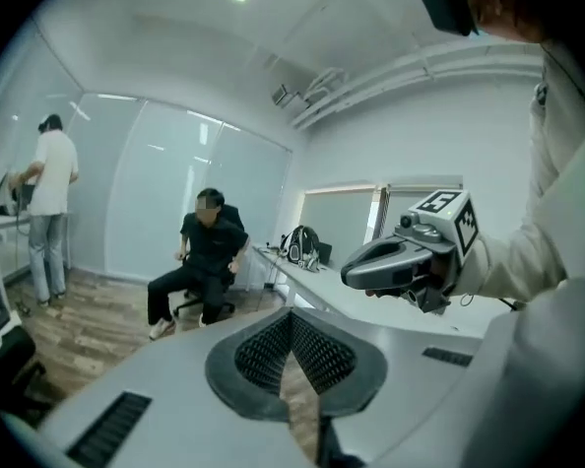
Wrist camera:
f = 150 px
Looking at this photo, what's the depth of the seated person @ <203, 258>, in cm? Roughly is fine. 116 cm
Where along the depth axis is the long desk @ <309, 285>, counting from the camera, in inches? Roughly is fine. 38 in
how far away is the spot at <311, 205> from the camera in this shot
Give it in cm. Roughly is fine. 221 cm
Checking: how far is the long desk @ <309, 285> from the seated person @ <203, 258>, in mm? 917 mm
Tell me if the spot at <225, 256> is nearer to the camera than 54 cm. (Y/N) N
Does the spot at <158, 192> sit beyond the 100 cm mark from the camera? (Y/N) Y
